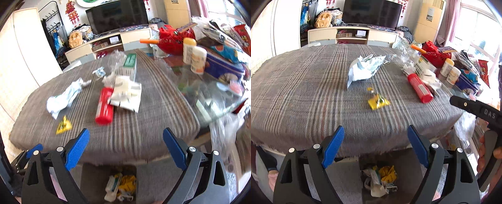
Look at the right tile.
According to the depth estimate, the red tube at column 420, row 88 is 8.6 inches from the camera.
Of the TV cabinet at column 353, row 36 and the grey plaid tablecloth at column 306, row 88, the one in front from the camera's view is the grey plaid tablecloth.
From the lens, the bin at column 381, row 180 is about 12.1 inches away.
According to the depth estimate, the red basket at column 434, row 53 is 15.9 inches from the camera.
